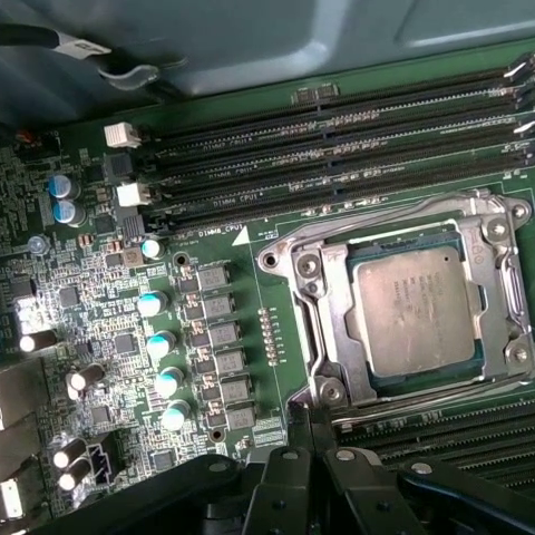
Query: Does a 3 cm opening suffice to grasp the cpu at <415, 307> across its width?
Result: no
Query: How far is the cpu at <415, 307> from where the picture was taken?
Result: 16 cm
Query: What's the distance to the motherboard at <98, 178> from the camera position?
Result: 16 cm
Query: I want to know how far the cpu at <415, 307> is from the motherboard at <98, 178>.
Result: 13 cm
